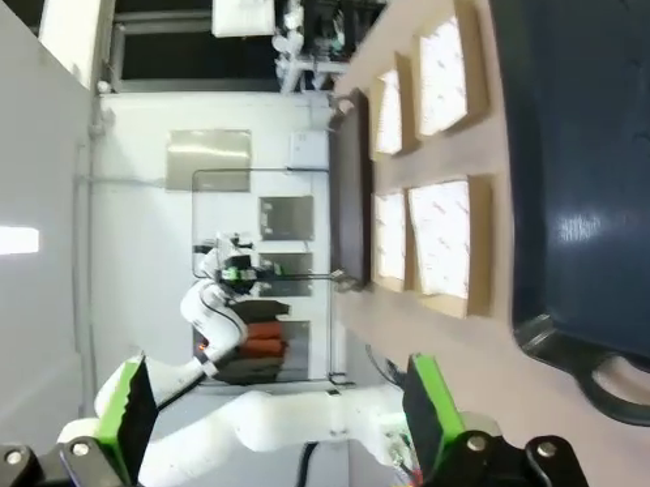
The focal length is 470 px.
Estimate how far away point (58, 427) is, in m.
3.271
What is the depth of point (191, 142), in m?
4.518
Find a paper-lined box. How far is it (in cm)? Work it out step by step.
Location: (450, 212)
Edge pixels: (449, 180), (449, 314)
Span in pixels = 314 − 180 = 134 px
True span ≈ 14.6 cm
Depth = focal length × true span ÷ span in pixels = 470 × 14.6 ÷ 134 = 51.2 cm
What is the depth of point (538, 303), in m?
0.343
